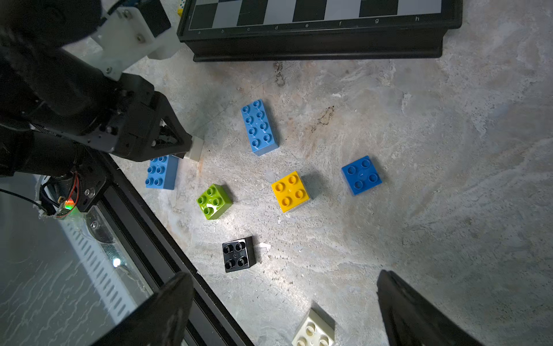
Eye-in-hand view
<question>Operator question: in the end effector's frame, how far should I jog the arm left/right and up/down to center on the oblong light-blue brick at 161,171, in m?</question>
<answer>0.170 to the left and 0.034 down</answer>
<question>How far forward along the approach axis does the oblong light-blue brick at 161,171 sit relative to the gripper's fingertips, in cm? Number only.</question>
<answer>17.7</answer>
